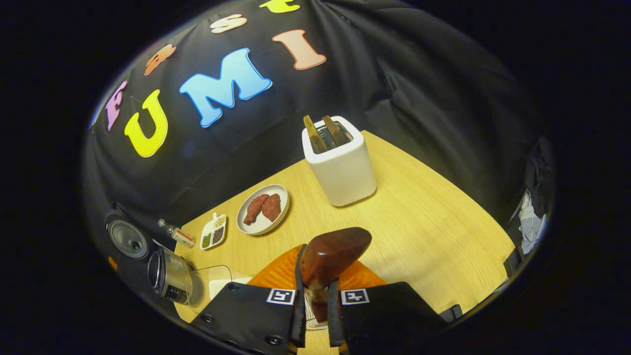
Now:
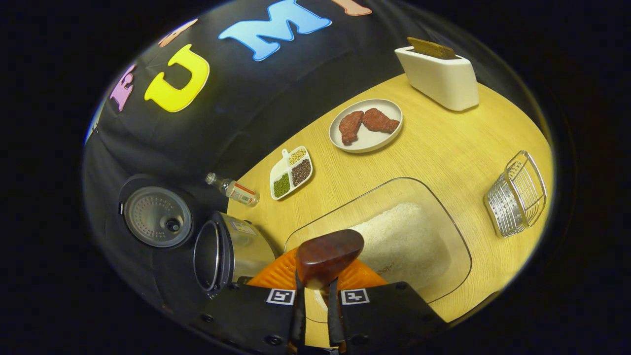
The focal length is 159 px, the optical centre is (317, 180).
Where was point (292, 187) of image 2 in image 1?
[210, 244]
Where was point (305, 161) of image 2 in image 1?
[222, 229]
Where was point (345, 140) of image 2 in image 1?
[245, 221]
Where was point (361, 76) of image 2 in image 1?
[289, 149]
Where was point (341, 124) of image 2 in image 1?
[250, 205]
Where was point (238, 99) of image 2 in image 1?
[188, 161]
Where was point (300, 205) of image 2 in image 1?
[213, 259]
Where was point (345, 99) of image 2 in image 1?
[272, 172]
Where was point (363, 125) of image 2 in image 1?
[262, 209]
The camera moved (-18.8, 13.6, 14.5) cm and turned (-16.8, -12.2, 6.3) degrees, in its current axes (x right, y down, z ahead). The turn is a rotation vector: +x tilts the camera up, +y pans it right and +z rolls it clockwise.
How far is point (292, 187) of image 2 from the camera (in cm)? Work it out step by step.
Same point in image 1: (210, 244)
Lens distortion: too large to triangulate
Estimated depth ≈ 42.1 cm
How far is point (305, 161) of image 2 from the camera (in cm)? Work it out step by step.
Same point in image 1: (222, 229)
Lens distortion: too large to triangulate
Estimated depth ≈ 45.0 cm
